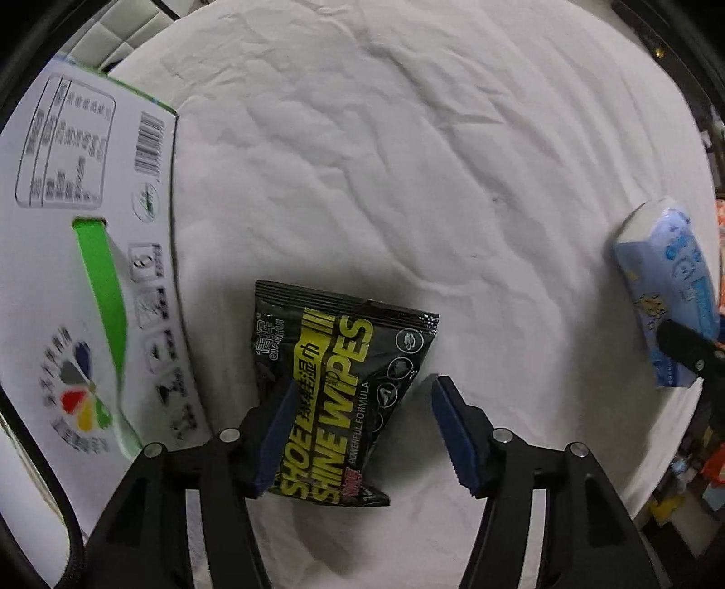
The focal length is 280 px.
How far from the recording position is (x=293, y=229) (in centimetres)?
11.1

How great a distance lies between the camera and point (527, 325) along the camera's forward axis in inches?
4.21

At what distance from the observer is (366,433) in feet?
0.35

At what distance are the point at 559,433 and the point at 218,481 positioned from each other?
6.10 inches

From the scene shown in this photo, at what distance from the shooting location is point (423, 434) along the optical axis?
118 millimetres

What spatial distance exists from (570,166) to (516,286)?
67 millimetres

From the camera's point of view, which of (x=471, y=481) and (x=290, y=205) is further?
(x=290, y=205)

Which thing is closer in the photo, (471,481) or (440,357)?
(471,481)

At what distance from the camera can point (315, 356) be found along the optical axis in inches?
4.06

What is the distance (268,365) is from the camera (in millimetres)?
108

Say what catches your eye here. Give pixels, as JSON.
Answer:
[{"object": "white sheet", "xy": [408, 159]}]

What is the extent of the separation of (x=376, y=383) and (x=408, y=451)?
0.05 metres

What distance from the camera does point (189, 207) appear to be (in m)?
0.11

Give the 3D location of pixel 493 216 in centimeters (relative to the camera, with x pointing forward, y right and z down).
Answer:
(10.2, 5.3, -3.7)

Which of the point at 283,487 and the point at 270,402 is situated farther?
the point at 283,487

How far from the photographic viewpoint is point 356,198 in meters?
0.11

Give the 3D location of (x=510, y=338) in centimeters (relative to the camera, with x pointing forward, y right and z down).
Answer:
(10.9, 6.4, 1.4)
